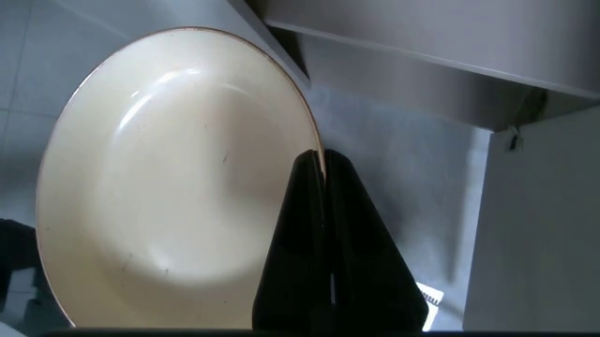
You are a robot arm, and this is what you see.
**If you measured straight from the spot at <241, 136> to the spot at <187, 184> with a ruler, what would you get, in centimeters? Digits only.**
4.2

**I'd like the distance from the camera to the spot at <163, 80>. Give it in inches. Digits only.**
6.7

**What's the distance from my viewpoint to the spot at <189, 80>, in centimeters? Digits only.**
16.8

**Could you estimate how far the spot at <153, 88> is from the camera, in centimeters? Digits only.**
17.2

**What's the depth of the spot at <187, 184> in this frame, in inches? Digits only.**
6.8

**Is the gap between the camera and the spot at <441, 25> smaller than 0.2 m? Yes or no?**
no

